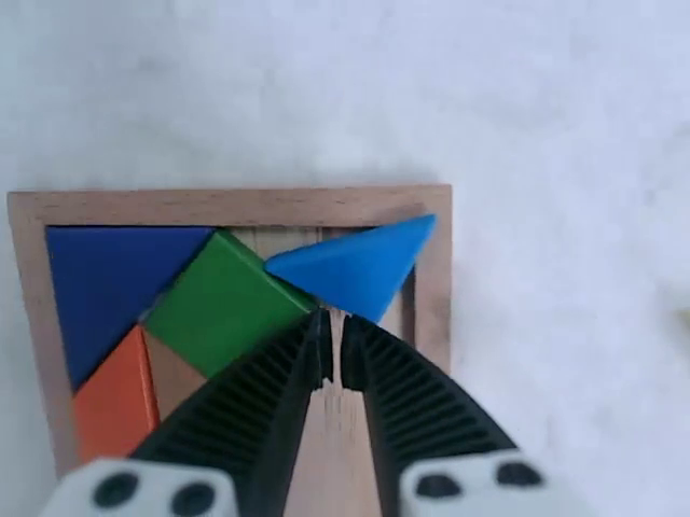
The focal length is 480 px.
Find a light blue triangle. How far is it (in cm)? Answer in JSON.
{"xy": [350, 268], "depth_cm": 12.3}
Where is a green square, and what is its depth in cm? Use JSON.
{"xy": [221, 303], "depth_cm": 13.2}
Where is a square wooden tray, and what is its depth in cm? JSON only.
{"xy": [431, 303], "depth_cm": 13.0}
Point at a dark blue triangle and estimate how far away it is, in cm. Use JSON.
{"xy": [102, 275], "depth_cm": 13.4}
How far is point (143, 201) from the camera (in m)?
0.130
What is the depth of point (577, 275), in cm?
13.2
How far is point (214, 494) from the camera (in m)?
0.073
